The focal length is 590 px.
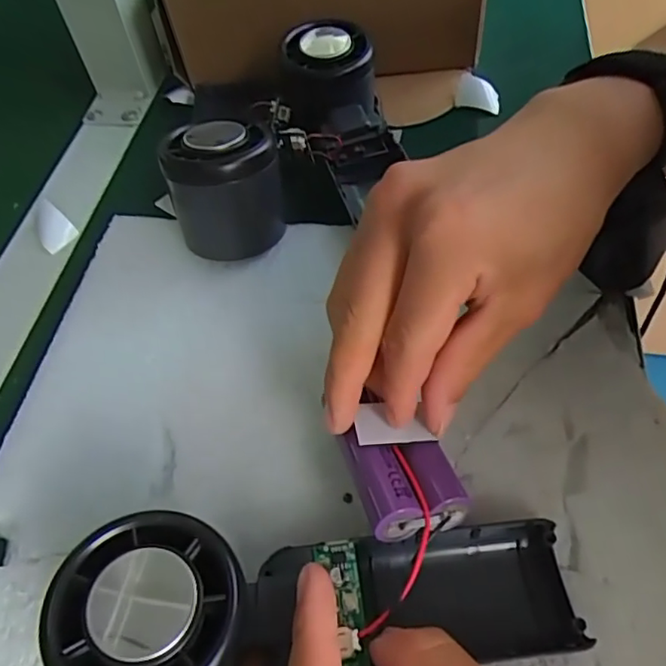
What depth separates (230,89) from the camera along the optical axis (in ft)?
1.304

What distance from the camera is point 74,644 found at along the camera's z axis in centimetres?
15.8

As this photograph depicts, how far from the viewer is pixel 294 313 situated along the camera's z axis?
0.284 metres

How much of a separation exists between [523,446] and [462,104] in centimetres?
23.8

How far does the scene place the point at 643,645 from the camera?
0.646 ft

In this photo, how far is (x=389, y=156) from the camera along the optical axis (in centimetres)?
32.8

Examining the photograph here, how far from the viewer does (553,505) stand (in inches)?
8.88

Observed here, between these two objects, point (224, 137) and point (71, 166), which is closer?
point (224, 137)

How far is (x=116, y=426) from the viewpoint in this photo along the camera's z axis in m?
0.260

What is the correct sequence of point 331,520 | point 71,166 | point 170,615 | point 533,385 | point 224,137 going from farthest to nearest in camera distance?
1. point 71,166
2. point 224,137
3. point 533,385
4. point 331,520
5. point 170,615

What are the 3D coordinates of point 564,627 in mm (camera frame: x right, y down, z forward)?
(76, 96, 192)

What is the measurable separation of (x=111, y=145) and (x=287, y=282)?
18.0 centimetres

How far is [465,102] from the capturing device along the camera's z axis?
378 millimetres

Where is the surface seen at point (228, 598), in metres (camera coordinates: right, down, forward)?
(-0.030, 0.077, 0.170)

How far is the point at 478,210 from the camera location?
171 millimetres

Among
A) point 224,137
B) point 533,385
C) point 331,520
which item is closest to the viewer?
point 331,520

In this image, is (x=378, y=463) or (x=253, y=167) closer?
(x=378, y=463)

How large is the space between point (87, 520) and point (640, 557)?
209 mm

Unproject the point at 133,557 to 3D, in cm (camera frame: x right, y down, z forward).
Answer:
(-5.8, 6.5, 17.1)

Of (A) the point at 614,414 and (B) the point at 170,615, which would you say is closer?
(B) the point at 170,615

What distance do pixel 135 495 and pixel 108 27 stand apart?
296mm

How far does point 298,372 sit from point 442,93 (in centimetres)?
23.5
